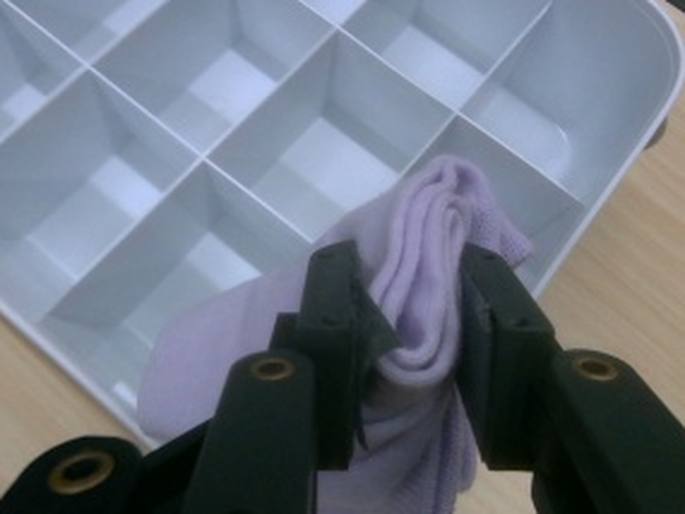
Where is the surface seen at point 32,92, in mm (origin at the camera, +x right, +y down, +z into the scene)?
(-154, -82, 260)

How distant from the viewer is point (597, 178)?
21.5 centimetres

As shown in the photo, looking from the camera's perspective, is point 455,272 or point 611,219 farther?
point 611,219

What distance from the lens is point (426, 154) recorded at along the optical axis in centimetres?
21.4

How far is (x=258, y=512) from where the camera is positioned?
1.83 inches

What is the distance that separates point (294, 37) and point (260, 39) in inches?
1.18

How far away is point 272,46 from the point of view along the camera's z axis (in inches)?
10.29

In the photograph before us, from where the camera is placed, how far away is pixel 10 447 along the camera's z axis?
21.8cm

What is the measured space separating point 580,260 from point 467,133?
0.093 meters

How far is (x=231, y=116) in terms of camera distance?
0.858 ft

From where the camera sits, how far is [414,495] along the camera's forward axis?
92mm

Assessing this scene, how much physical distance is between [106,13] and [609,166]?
0.835 feet

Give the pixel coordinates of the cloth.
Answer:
(433, 279)

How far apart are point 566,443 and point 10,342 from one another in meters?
0.240

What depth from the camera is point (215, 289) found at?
9.38 inches

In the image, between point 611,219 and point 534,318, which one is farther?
point 611,219

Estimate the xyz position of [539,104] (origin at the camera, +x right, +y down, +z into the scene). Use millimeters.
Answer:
(104, -81, 273)

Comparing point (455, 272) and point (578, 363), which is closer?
point (578, 363)
